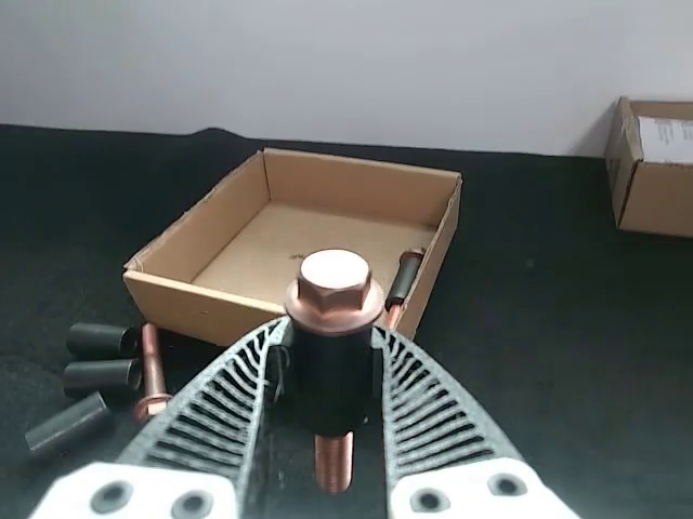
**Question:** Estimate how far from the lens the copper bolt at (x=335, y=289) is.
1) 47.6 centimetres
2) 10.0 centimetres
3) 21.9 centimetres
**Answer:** 2

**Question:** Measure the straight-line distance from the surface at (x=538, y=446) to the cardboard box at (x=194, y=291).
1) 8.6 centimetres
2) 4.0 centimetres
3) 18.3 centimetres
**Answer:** 3

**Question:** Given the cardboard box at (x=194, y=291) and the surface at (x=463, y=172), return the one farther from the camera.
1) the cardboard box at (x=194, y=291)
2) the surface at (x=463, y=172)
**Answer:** 2

